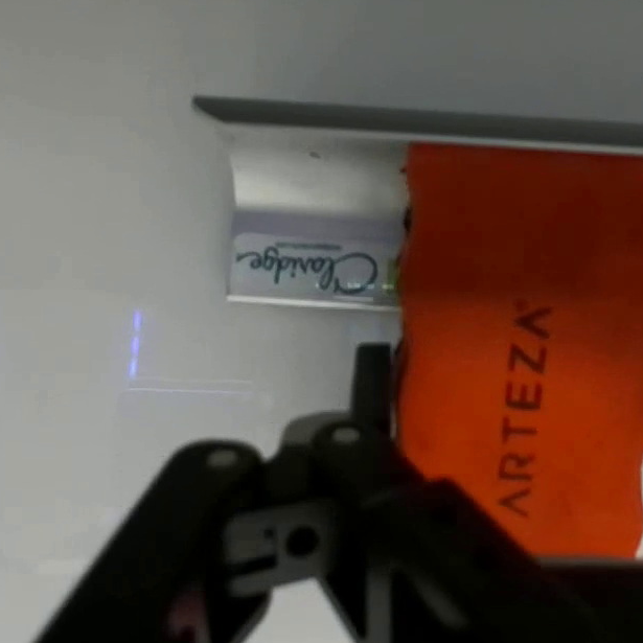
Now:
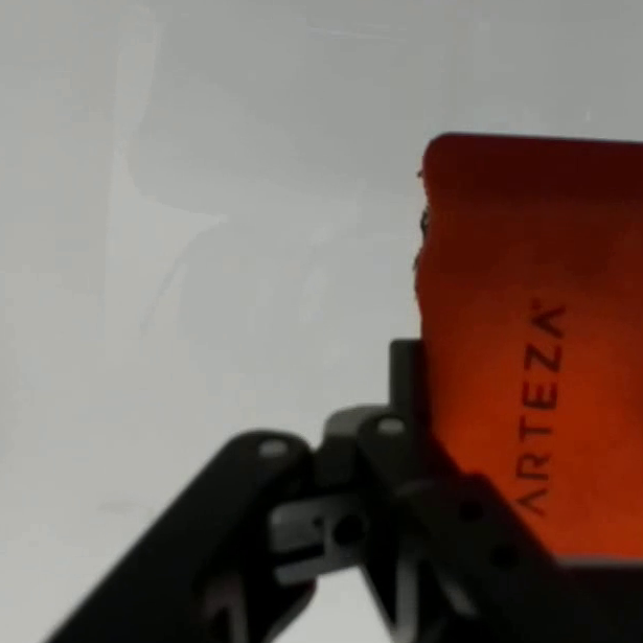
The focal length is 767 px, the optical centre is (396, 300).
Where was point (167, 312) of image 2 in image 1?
out of view
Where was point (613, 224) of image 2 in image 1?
moved
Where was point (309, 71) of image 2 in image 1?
out of view
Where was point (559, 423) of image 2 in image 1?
moved
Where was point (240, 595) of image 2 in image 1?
on the gripper
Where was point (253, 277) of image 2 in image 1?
out of view
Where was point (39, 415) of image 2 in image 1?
out of view
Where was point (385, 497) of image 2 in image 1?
on the gripper
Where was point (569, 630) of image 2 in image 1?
on the gripper
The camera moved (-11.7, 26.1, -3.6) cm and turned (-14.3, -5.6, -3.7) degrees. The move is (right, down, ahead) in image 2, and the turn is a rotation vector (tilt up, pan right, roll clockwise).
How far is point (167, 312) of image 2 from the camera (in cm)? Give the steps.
In image 1: out of view, so can't triangulate
Estimated depth ≈ 29.0 cm
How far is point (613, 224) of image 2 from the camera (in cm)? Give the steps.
In image 1: it moved, so can't triangulate
Estimated depth ≈ 14.5 cm
